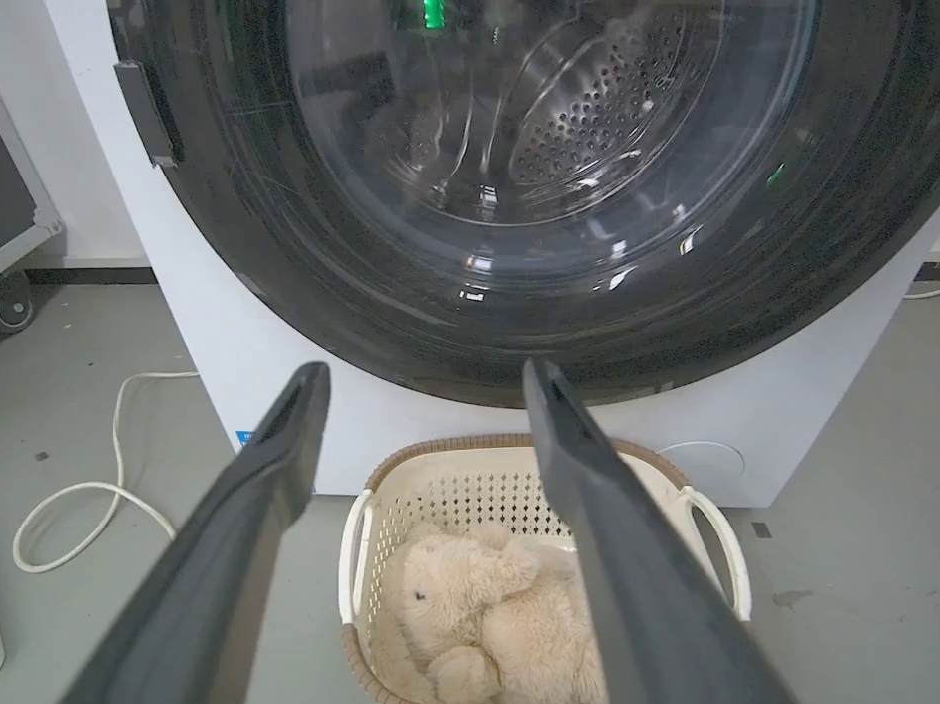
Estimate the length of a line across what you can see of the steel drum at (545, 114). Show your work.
Real span ≈ 22.1 cm
Edges: (374, 114), (688, 114)
Span in the image = 688 − 374 = 314 px
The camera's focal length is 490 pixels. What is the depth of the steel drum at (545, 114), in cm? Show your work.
Distance = focal length × real span / span in the image = 490 × 22.1 / 314 = 34.5 cm
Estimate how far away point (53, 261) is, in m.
1.045
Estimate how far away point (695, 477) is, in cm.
51.1
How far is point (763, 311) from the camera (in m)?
0.323
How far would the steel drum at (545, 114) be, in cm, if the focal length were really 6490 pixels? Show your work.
Distance = focal length × real span / span in the image = 6490 × 22.1 / 314 = 456.8 cm
